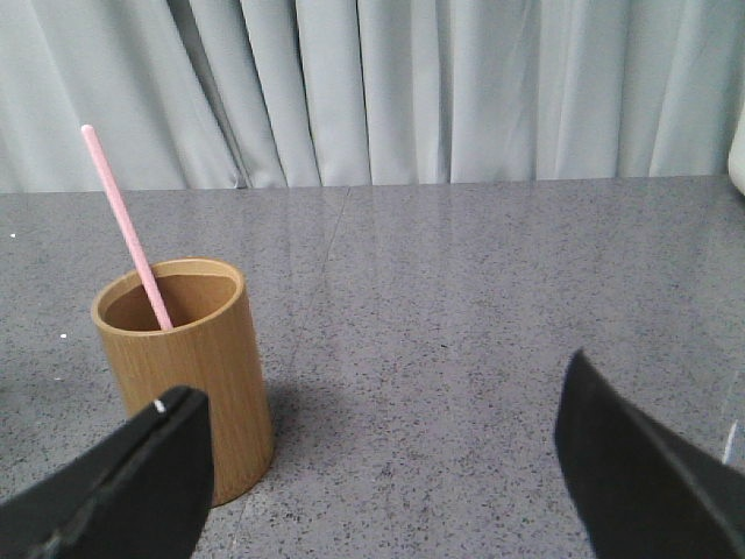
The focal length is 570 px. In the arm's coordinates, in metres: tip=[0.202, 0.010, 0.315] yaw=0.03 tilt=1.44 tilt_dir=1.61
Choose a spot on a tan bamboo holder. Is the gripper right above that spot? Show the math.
Tan bamboo holder: pixel (191, 367)
Spot straight below the gripper: below the picture
Offset right in the picture ≈ -0.107 m
Offset up in the picture ≈ 0.151 m
Picture right, in the arm's axes = (cos(yaw), sin(yaw)) = (cos(0.03), sin(0.03)) = (1.000, 0.030)
Picture up, in the arm's axes = (-sin(yaw), cos(yaw)) = (-0.030, 1.000)
Move = offset right · picture right + offset up · picture up = -0.107 · (1.000, 0.030) + 0.151 · (-0.030, 1.000) = (-0.112, 0.148) m
New position = tip + move = (0.202, 0.010) + (-0.112, 0.148) = (0.090, 0.158) m
Length of the move = √((-0.112)² + 0.148²) = 0.186 m
Lined up (within 0.02 m)? 0.186 ≥ 0.02, so no
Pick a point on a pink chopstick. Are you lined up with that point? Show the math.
Pink chopstick: pixel (126, 226)
Spot straight below the gripper: below the picture
Offset right in the picture ≈ -0.153 m
Offset up in the picture ≈ 0.225 m
Picture right, in the arm's axes = (cos(yaw), sin(yaw)) = (cos(0.03), sin(0.03)) = (1.000, 0.030)
Picture up, in the arm's axes = (-sin(yaw), cos(yaw)) = (-0.030, 1.000)
Move = offset right · picture right + offset up · picture up = -0.153 · (1.000, 0.030) + 0.225 · (-0.030, 1.000) = (-0.160, 0.220) m
New position = tip + move = (0.202, 0.010) + (-0.160, 0.220) = (0.042, 0.230) m
Length of the move = √((-0.160)² + 0.220²) = 0.272 m
Lined up (within 0.02 m)? 0.272 ≥ 0.02, so no
